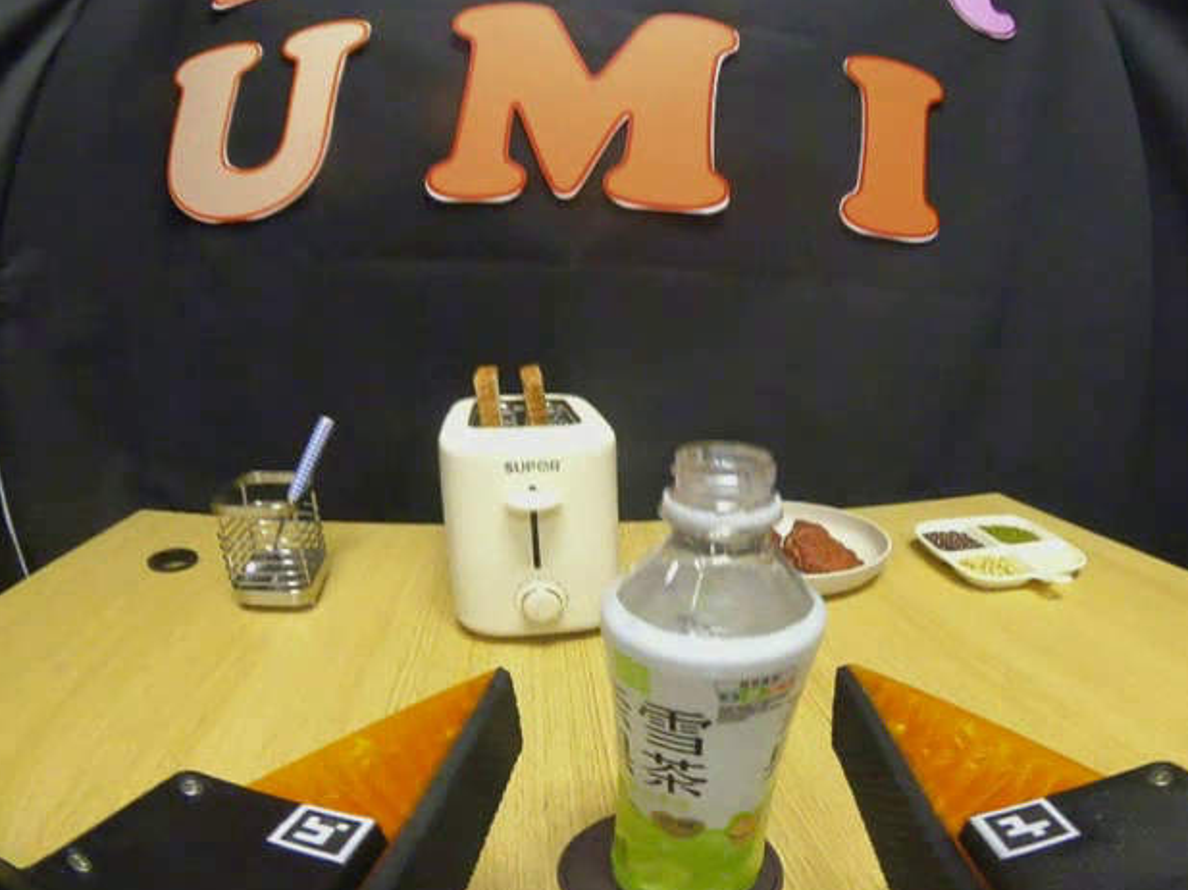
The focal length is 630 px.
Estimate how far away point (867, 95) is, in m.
0.69
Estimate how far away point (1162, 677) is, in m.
0.30
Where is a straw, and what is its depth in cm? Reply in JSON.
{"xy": [324, 426], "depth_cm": 46.2}
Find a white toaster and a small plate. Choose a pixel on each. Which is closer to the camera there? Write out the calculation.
White toaster: at (530, 474), depth ≈ 37.4 cm
Small plate: at (1009, 542), depth ≈ 52.4 cm
Compare the depths: 37.4 < 52.4
Closer to the camera: white toaster
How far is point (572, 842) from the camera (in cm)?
18.5
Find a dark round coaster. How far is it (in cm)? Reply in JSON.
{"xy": [590, 889], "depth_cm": 16.1}
